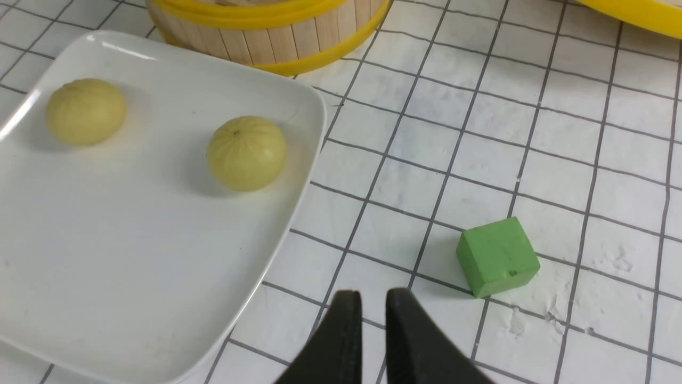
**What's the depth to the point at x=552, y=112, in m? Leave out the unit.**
0.370

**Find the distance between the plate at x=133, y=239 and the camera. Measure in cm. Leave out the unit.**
33.0

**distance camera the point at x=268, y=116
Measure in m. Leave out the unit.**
0.370

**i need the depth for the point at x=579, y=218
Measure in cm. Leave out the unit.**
32.7

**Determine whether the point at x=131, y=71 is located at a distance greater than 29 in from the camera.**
No.

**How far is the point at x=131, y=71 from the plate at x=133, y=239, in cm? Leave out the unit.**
15.0

